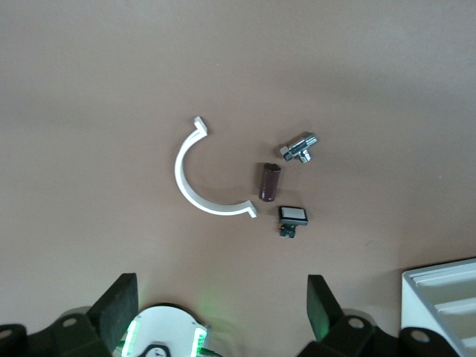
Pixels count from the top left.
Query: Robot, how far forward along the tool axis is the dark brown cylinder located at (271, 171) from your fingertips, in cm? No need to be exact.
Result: 31 cm forward.
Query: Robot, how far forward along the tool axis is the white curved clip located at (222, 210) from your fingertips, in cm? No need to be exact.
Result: 35 cm forward.
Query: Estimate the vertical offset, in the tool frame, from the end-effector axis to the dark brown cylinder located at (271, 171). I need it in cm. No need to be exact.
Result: The gripper's vertical error to the dark brown cylinder located at (271, 171), expressed in its own frame, is 5 cm up.
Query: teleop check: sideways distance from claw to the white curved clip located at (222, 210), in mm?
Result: Roughly 23 mm to the left for the white curved clip located at (222, 210).
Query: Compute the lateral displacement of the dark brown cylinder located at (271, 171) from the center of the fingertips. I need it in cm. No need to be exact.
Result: It's 6 cm to the right.
